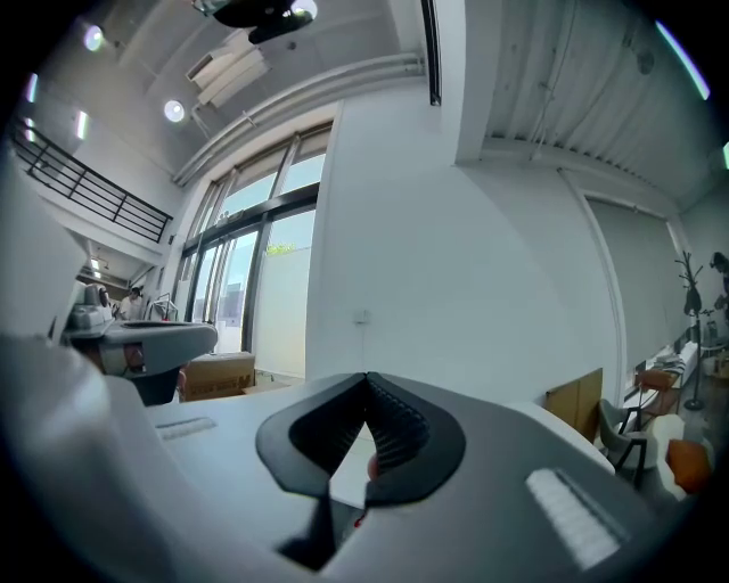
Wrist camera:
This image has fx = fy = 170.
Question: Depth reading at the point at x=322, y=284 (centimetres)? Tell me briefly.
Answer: Close to 115.0 centimetres.

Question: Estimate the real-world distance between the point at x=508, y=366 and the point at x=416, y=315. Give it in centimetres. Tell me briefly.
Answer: Looks like 60.6 centimetres.

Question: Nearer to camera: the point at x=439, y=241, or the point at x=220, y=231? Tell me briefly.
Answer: The point at x=439, y=241 is closest.

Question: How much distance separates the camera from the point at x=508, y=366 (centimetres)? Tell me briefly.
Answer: It's roughly 74.0 centimetres from the lens.

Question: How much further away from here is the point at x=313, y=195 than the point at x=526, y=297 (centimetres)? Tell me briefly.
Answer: 92.7 centimetres farther.

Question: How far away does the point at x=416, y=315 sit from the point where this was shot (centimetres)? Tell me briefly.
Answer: I'd estimate 94.8 centimetres.

